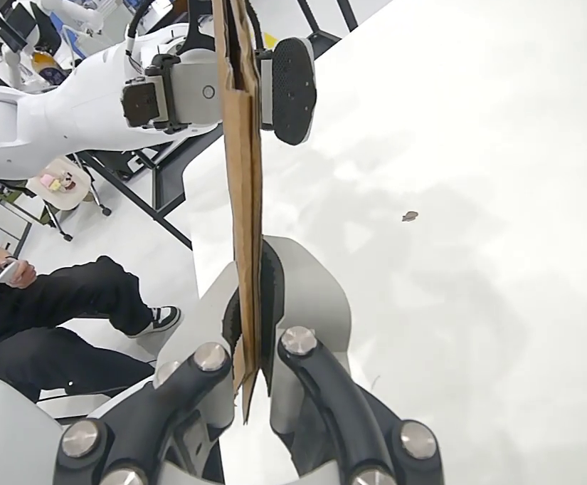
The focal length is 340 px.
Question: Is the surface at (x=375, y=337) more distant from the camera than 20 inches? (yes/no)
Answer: No.

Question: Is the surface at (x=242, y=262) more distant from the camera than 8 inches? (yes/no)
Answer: No.

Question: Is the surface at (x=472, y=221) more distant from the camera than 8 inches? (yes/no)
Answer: Yes.

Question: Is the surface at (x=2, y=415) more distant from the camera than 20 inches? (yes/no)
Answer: No.

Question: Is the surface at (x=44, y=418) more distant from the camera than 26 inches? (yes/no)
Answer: No.

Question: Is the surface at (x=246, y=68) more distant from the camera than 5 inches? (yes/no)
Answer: No.

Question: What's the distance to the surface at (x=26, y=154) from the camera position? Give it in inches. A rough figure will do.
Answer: About 15 inches.

